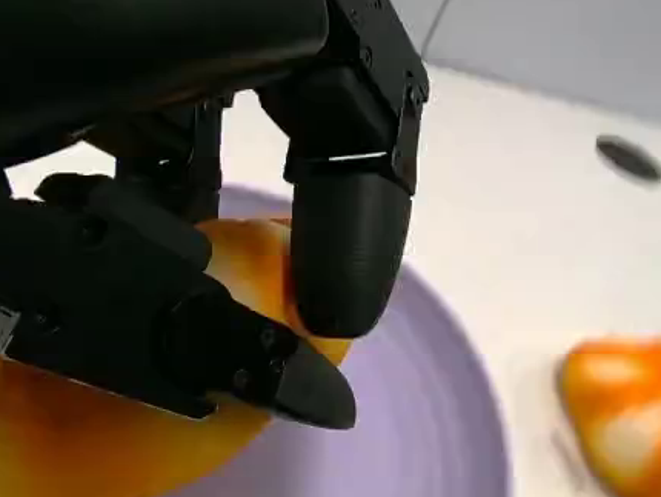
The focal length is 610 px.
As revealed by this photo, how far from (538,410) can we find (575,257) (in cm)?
10.6

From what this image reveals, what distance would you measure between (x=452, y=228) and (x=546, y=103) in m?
0.181

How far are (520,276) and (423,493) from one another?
0.442ft

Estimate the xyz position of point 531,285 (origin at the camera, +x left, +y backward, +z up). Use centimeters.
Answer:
(-9.7, -29.3, -1.8)

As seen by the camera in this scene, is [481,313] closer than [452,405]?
No

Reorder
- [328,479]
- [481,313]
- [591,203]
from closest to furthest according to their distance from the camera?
1. [328,479]
2. [481,313]
3. [591,203]

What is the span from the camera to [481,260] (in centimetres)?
29.6

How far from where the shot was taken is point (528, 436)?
0.763ft

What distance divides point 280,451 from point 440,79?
0.952ft

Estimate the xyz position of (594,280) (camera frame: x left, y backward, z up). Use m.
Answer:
(-0.134, -0.307, -0.016)

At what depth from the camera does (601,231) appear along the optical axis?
339mm

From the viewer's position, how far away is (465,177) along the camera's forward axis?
34.1cm

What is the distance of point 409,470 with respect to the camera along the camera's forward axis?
0.201 metres

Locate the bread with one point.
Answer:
(69, 430)

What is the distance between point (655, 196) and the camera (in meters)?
0.380

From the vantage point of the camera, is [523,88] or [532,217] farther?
[523,88]

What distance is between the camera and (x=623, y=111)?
45.4 centimetres

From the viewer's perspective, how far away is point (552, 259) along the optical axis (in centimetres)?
31.1
